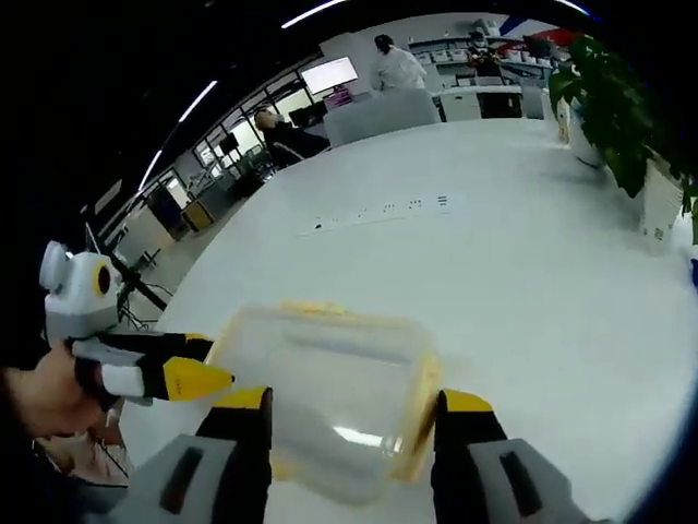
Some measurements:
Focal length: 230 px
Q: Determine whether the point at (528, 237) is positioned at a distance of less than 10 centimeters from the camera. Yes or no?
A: No.
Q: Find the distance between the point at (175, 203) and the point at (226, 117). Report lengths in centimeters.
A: 254.4 centimeters.
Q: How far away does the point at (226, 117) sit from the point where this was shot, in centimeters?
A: 392.5 centimeters.
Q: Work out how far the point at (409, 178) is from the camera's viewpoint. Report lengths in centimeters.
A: 39.7 centimeters.
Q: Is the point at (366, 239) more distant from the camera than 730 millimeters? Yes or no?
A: No.
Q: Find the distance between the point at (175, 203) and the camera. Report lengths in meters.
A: 4.393 meters.
